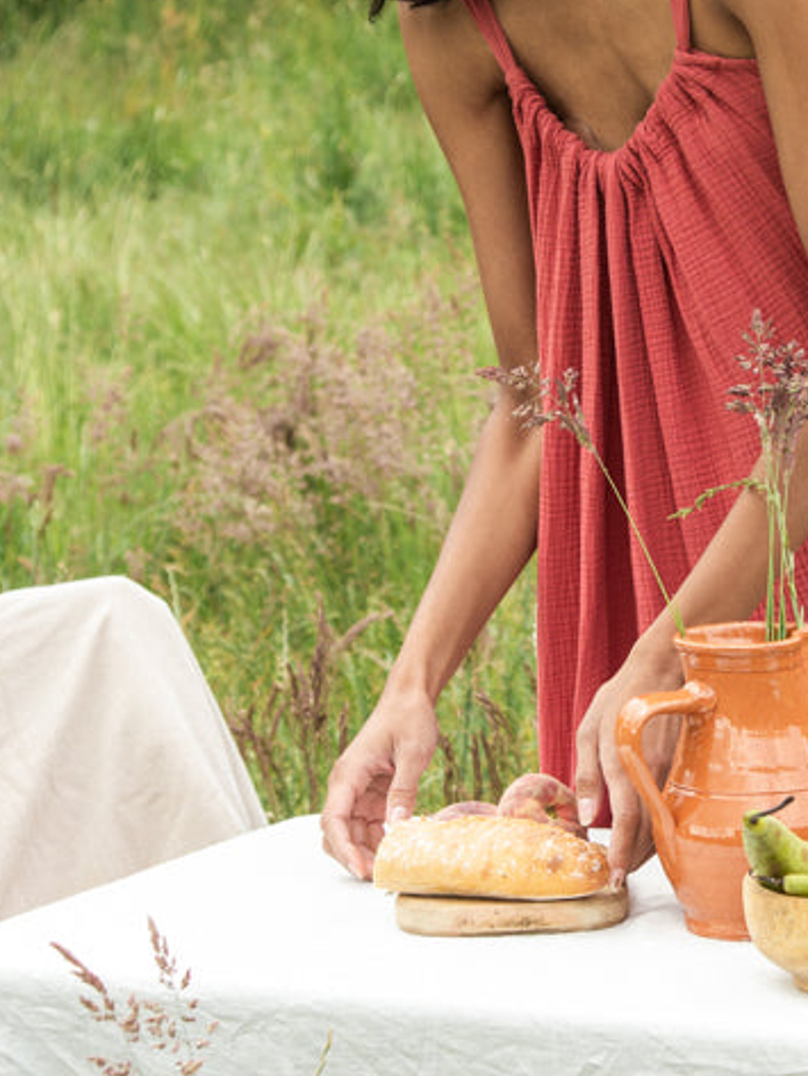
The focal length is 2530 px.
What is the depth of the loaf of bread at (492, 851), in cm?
195.7
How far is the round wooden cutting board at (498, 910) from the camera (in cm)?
194.7
